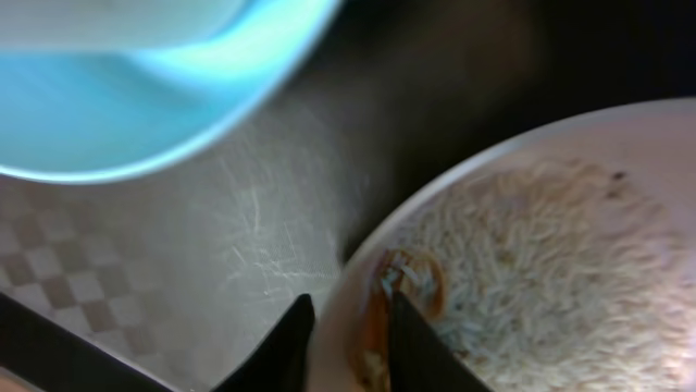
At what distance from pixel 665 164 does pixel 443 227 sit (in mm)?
59

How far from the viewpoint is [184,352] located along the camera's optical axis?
0.434ft

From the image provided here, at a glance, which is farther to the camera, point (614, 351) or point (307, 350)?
point (614, 351)

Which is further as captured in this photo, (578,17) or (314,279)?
(314,279)

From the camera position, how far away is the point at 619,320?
0.329 feet

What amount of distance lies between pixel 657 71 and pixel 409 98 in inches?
2.54

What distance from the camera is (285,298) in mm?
122

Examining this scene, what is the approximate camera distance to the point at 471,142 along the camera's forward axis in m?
0.10

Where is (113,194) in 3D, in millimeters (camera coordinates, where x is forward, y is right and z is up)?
(119, -79, 0)

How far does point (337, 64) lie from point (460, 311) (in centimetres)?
8.0

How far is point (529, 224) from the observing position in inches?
3.84

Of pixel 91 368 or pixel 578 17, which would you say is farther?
pixel 91 368

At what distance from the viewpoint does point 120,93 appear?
0.311 ft

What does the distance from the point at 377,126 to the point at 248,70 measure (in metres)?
0.04

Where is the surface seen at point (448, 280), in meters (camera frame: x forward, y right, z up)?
(0.101, 0.030, -0.025)

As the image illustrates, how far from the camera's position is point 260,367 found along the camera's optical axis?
5.9cm

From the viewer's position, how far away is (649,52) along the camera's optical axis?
91 mm

